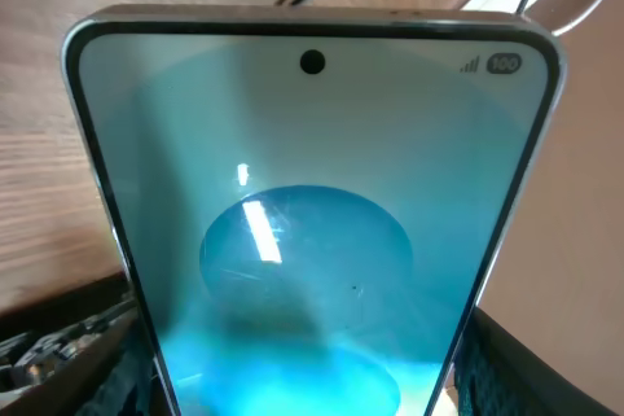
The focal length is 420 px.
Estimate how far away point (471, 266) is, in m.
0.078
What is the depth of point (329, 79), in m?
0.062
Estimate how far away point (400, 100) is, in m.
0.063
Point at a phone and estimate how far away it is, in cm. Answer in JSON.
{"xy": [312, 136], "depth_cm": 6.7}
